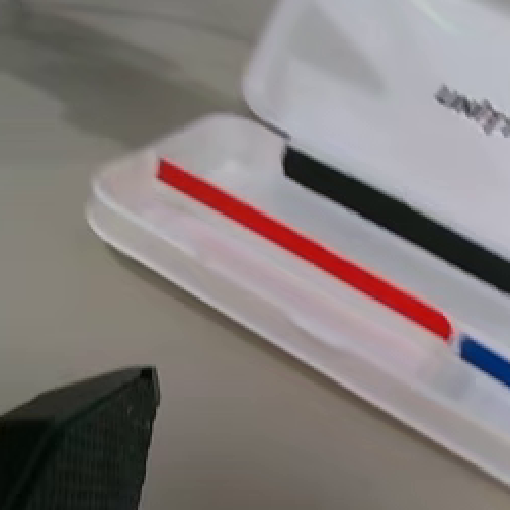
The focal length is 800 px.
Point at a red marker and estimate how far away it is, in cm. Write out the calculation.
Pixel: (213, 199)
Opposite edges: (158, 166), (451, 330)
Apparent size = sqrt((451 - 158)**2 + (330 - 166)**2) = 336 px
Physical size ~ 12.3 cm
Distance from the camera = focal length * physical size / apparent size = 800 * 12.3 / 336 = 29.3 cm
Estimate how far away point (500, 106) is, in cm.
26.6
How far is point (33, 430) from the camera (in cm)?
7.3
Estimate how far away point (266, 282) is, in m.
0.264
